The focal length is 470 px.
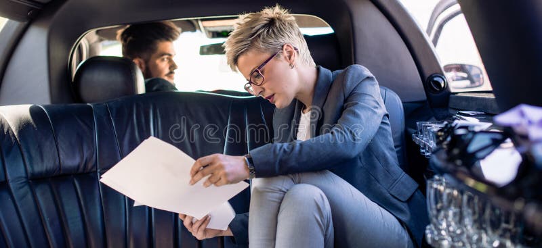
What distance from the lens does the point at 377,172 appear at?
141 centimetres

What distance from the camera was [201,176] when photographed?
46.4 inches

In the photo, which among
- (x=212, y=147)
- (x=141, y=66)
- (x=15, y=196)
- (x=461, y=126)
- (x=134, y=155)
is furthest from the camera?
(x=141, y=66)

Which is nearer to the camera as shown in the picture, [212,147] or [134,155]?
[134,155]

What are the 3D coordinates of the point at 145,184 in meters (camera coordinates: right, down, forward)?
(-0.34, 0.17, 1.28)

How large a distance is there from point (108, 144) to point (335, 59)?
3.23 ft

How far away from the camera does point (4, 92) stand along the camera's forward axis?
214cm

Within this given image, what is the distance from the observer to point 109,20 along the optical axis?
2164 mm

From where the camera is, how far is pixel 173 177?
4.12 ft

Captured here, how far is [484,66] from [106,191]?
1323mm

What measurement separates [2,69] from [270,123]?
1284mm

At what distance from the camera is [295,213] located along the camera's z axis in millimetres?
1134

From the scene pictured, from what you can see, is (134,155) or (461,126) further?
(134,155)

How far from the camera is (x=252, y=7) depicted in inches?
82.1

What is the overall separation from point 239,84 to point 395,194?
3.87ft

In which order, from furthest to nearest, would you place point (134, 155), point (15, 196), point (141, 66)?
1. point (141, 66)
2. point (15, 196)
3. point (134, 155)

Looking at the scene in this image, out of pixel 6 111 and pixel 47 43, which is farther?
pixel 47 43

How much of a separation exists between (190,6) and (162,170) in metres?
1.07

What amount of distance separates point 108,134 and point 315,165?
93 centimetres

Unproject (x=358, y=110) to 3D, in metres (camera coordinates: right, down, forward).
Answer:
(0.25, -0.04, 1.34)

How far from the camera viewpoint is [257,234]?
1.21m

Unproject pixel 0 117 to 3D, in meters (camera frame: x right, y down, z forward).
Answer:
(-0.93, -0.02, 1.60)

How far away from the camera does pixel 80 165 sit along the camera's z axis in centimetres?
170
